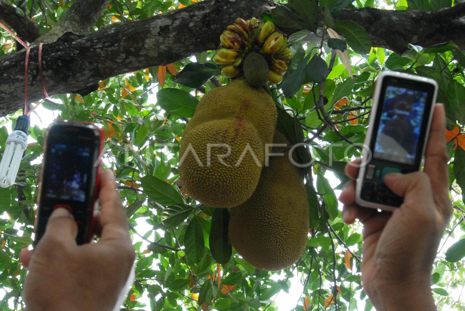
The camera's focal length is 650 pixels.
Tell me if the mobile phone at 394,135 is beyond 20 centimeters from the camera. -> Yes.
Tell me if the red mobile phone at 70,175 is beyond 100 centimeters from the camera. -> No.
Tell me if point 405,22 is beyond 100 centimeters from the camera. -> No.
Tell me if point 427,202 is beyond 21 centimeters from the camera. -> Yes.
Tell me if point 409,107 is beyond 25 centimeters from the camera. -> Yes.
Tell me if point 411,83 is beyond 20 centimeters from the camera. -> Yes.
